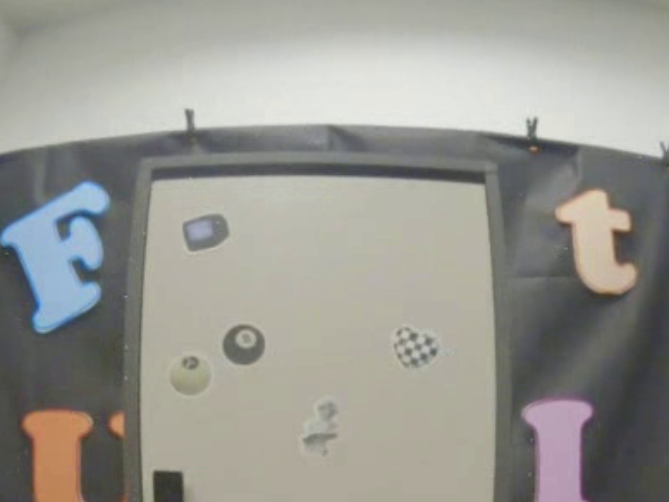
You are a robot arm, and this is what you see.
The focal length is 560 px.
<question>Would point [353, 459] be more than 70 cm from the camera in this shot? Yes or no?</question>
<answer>No.</answer>
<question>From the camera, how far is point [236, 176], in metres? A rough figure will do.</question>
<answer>0.57 m.</answer>
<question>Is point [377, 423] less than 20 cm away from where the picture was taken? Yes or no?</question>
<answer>No.</answer>
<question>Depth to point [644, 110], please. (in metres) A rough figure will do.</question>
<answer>1.42 m.</answer>
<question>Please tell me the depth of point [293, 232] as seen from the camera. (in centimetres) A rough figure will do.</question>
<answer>55 cm.</answer>
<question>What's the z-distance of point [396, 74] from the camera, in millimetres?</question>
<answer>1489 mm.</answer>
